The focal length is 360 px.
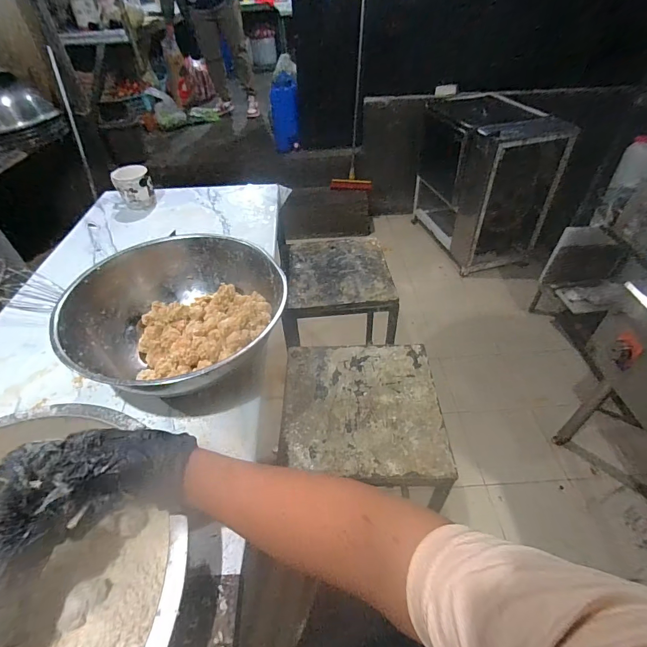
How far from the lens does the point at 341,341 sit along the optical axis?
1896mm

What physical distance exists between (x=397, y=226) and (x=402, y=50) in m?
1.074

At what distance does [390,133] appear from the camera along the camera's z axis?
95.60 inches

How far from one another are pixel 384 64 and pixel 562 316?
1.791 m

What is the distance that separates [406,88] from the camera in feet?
7.453

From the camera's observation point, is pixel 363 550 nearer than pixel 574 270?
Yes

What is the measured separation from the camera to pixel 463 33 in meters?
2.112

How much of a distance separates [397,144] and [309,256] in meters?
1.819

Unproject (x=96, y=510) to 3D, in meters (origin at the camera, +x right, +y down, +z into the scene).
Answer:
(-0.226, 0.186, 0.358)

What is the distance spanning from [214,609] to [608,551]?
1415 mm

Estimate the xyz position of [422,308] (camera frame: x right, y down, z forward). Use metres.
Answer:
(0.554, -0.084, 2.015)

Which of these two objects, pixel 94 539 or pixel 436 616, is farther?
pixel 94 539

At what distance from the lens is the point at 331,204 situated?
2695 millimetres

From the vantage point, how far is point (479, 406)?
5.244 ft

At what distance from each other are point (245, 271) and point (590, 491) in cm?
142.0

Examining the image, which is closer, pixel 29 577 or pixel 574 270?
pixel 29 577

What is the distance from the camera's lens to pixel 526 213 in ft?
6.514

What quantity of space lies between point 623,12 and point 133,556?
2.426 meters

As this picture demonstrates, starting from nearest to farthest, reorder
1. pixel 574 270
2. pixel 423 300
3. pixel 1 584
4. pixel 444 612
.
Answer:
pixel 444 612, pixel 1 584, pixel 574 270, pixel 423 300

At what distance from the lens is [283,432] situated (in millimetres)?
654

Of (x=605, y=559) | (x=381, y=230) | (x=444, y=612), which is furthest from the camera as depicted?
(x=381, y=230)

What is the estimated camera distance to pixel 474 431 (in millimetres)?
1574

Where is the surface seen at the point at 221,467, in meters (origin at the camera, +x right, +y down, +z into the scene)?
(-0.092, 0.130, 0.325)
